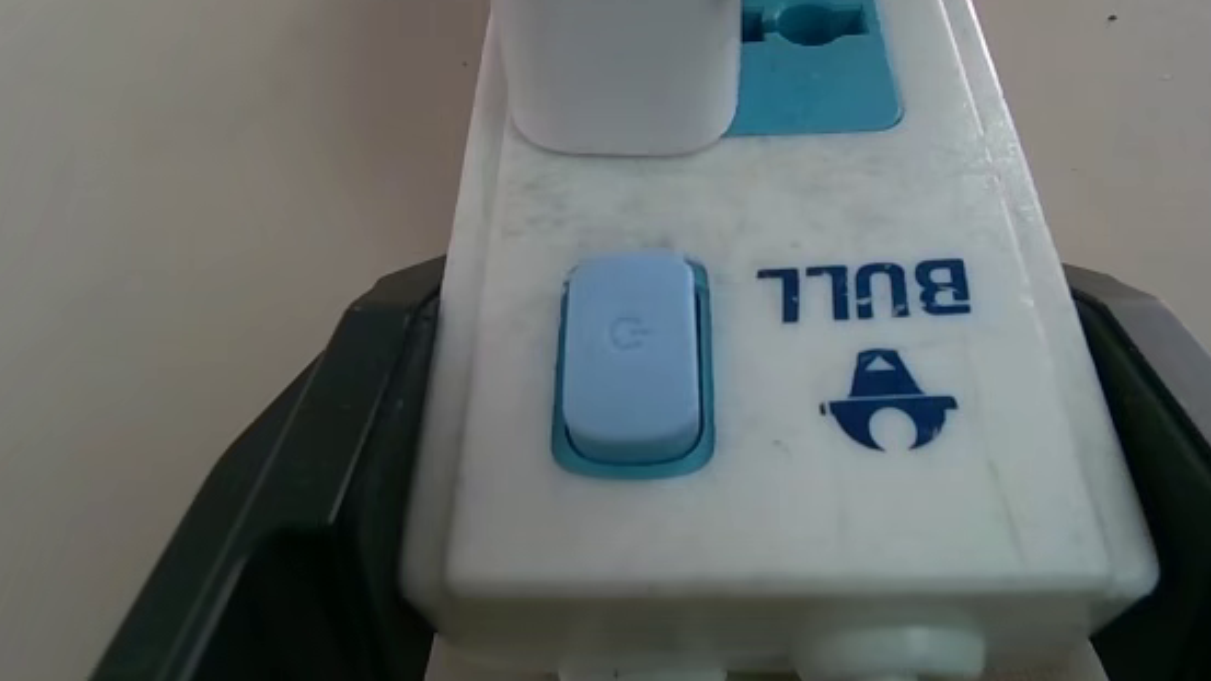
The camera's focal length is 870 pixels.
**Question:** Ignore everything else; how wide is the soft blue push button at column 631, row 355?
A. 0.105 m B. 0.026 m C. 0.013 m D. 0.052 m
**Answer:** C.

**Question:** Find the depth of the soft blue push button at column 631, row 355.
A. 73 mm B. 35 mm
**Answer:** A.

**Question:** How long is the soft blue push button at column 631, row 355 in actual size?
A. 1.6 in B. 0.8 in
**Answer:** B.

